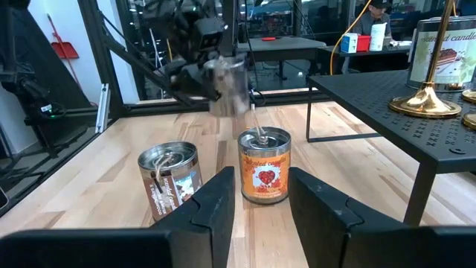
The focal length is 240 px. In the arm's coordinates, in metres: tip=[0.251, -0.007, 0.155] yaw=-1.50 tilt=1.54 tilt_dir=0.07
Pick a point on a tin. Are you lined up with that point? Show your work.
Tin: at (171, 185)
Going straight down, the gripper lands: below the image
Gap right in the image ≈ -0.099 m
Gap up in the image ≈ 0.151 m
Image right, in the arm's axes = (cos(yaw), sin(yaw)) = (cos(-1.50), sin(-1.50)) = (0.071, -0.997)
Image up, in the arm's axes = (-sin(yaw), cos(yaw)) = (0.997, 0.071)
Move = gap right · image right + gap up · image up = -0.099 · (0.071, -0.997) + 0.151 · (0.997, 0.071) = (0.144, 0.109) m
New position = tip + move = (0.251, -0.007) + (0.144, 0.109) = (0.395, 0.102) m
Distance to move = √(0.144² + 0.109²) = 0.181 m
Lined up (within 0.02 m)? 0.181 ≥ 0.02, so no
